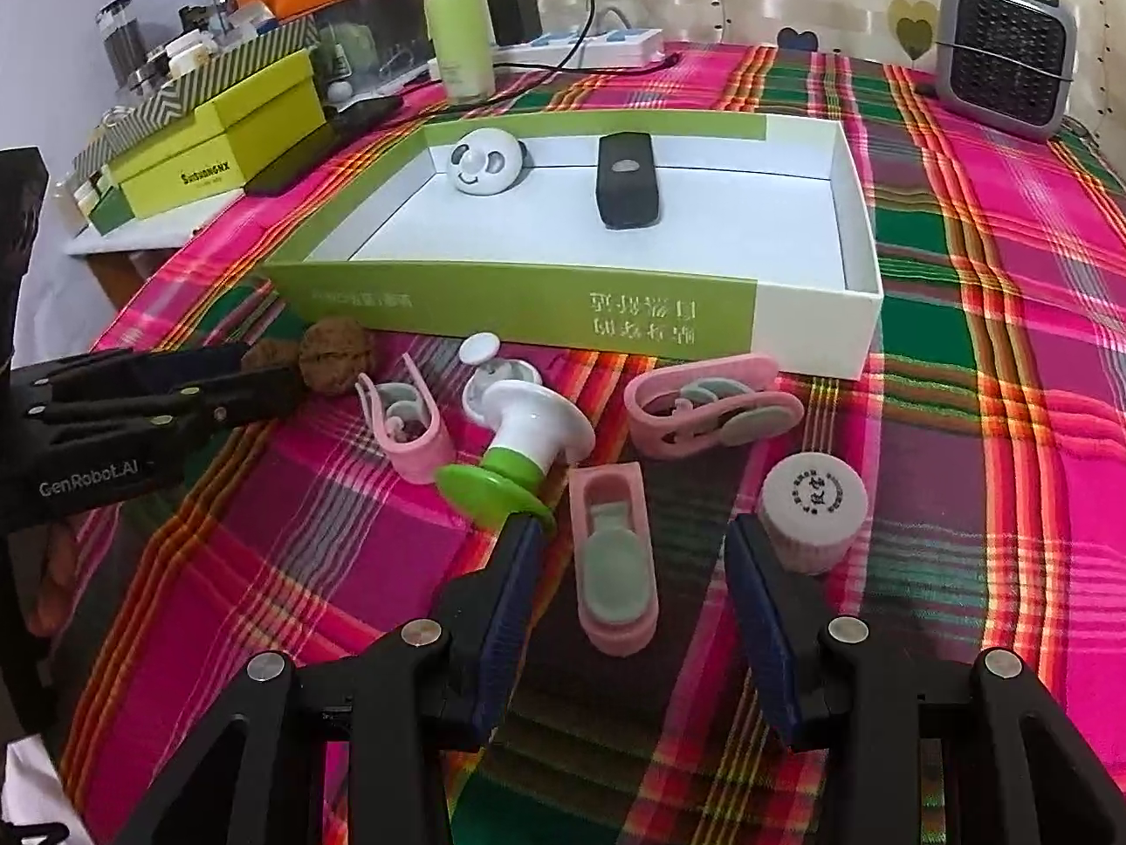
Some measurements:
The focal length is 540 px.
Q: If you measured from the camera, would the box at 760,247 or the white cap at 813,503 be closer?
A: The white cap
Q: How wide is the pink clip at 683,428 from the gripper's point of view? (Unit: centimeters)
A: 2.5 cm
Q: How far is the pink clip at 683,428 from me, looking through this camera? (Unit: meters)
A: 0.148 m
